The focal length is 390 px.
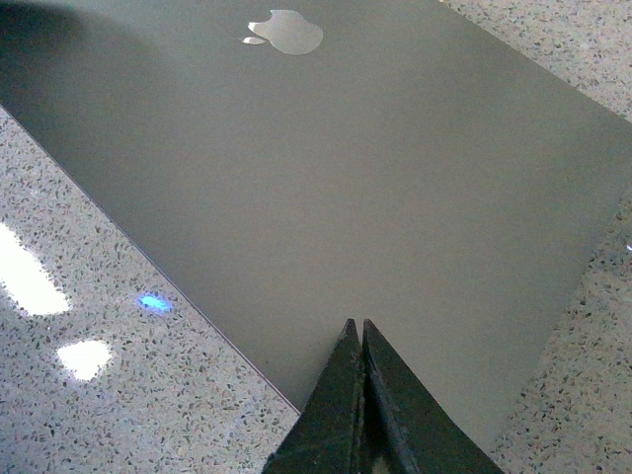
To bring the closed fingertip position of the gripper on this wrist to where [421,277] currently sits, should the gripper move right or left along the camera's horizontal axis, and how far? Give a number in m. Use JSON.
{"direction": "right", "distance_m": 0.024}

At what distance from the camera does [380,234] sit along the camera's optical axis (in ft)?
0.40

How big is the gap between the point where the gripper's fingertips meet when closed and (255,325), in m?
0.03

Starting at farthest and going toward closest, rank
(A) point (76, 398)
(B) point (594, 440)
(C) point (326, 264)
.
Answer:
(A) point (76, 398)
(B) point (594, 440)
(C) point (326, 264)

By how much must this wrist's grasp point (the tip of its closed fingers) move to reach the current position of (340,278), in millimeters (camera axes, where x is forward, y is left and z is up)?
(17, 1, 11)

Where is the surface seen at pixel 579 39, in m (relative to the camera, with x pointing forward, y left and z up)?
(0.219, -0.148, 0.114)

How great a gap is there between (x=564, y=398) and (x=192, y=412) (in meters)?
0.17

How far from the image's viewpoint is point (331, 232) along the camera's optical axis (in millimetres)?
121

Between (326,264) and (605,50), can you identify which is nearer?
(326,264)

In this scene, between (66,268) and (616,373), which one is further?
(66,268)

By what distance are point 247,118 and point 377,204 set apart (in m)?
0.06

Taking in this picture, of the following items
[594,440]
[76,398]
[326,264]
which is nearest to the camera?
[326,264]

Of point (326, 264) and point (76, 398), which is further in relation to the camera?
point (76, 398)

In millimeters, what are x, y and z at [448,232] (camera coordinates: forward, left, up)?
(130, -44, 3)

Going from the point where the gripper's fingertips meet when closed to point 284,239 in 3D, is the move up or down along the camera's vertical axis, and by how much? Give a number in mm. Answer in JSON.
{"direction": "up", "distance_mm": 23}

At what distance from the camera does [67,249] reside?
0.709 feet

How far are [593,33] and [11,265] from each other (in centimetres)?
35.2

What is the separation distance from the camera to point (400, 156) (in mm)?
135

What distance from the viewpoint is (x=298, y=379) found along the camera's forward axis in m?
0.11

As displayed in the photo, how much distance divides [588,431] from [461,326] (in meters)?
0.10

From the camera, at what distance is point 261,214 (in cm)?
12.6

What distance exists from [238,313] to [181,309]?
9.4 cm

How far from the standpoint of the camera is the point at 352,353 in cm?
8.4

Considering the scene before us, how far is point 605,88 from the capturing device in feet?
0.69

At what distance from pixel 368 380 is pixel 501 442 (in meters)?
0.13

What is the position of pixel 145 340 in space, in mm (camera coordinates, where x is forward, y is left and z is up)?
(201, 88, -51)

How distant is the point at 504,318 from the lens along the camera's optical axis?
150 mm
